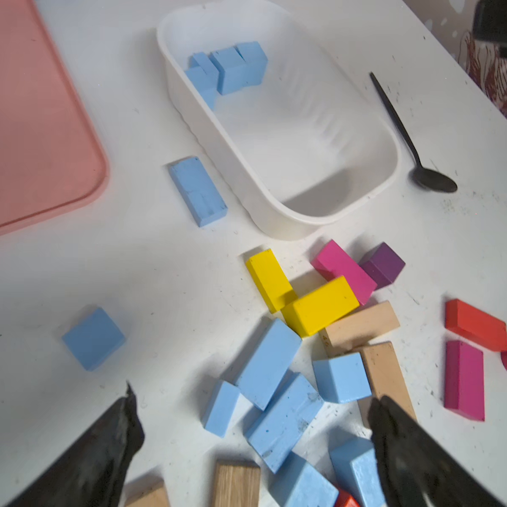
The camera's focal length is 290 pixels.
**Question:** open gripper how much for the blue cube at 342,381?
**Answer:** I'd estimate 3.9 cm.

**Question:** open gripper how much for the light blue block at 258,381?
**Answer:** I'd estimate 2.9 cm.

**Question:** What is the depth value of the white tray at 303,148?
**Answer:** That's 33.3 cm.

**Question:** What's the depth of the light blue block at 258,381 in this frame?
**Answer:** Estimated at 21.7 cm.

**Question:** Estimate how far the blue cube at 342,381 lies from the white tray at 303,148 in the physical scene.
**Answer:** The distance is about 23.4 cm.

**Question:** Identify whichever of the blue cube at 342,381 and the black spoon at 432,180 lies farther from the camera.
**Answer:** That would be the black spoon.

